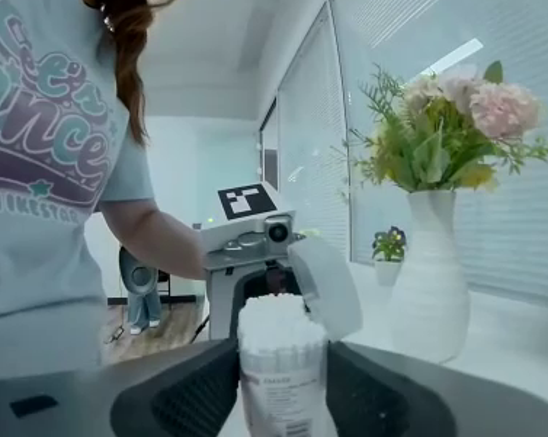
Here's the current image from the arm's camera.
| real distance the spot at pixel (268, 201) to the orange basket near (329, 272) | no orange basket in this image |
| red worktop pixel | no red worktop in this image |
